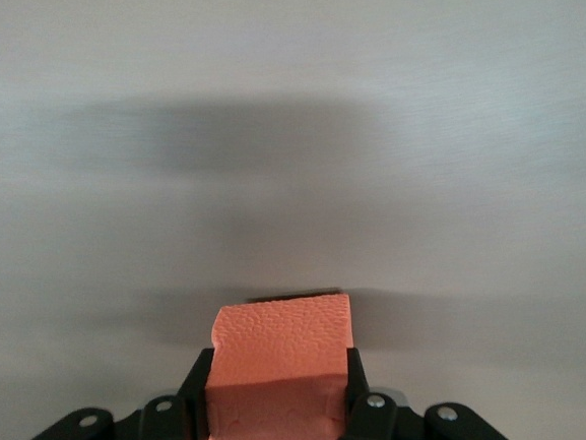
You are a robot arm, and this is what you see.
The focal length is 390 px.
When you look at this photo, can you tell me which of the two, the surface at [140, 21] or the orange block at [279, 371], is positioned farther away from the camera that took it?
surface at [140, 21]
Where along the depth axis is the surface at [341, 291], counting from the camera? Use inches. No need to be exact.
7
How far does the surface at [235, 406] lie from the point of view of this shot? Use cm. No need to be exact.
13
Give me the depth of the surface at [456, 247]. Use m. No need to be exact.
0.18
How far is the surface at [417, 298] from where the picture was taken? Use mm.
187
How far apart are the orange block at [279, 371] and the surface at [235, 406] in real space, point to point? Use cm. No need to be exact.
2
